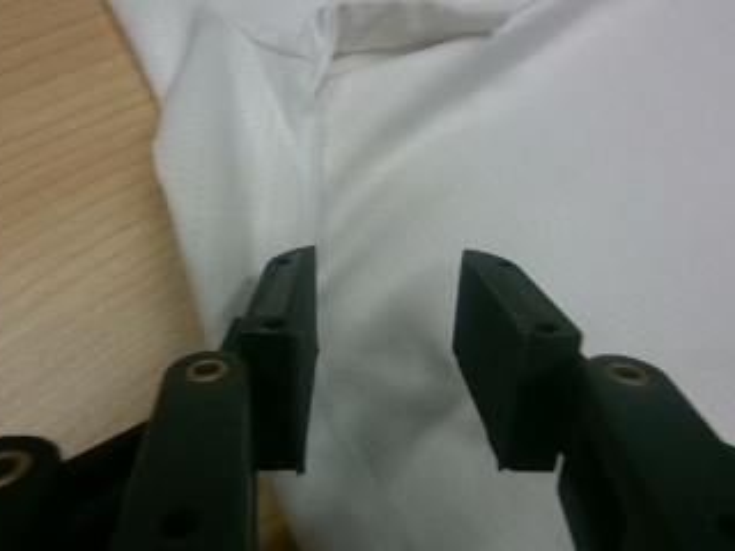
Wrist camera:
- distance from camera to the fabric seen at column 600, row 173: 152 mm
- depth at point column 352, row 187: 118 mm
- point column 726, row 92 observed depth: 181 mm
